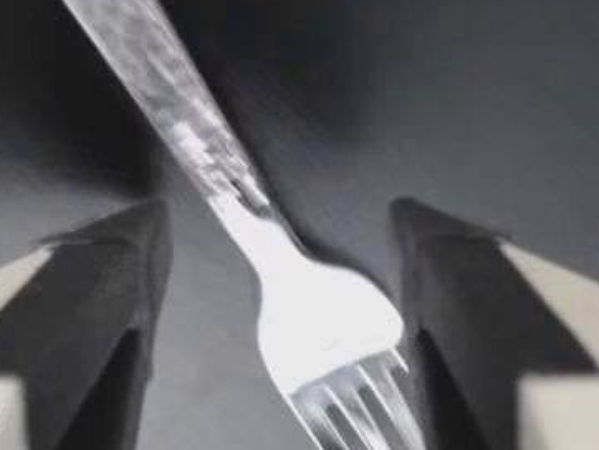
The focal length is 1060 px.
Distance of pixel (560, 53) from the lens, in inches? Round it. Approx. 6 inches.
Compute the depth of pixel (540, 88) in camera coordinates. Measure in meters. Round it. Approx. 0.17 meters.
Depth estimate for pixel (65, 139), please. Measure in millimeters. Approx. 151 millimeters.
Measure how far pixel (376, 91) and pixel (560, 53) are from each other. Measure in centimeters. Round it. Approx. 3 centimeters.
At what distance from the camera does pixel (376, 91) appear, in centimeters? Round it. Approx. 16 centimeters.
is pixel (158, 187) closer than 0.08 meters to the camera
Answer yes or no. No.
